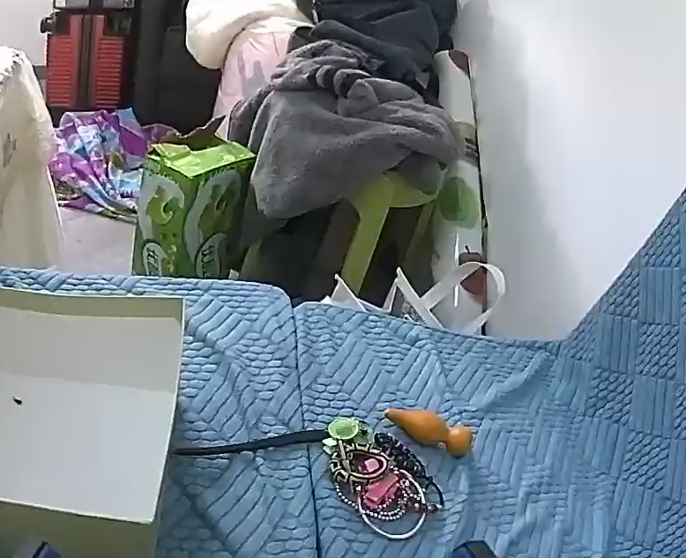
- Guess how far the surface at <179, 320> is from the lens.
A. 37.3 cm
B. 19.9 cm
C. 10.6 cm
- A
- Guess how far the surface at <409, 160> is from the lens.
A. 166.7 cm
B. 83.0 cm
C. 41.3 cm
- B
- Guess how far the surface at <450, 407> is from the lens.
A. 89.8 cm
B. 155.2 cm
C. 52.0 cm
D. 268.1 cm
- C
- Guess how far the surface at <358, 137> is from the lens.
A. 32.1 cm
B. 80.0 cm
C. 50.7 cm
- B
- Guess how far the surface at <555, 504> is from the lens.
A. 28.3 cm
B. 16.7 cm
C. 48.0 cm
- C
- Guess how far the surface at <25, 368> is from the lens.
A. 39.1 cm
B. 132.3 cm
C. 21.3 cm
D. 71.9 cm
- A
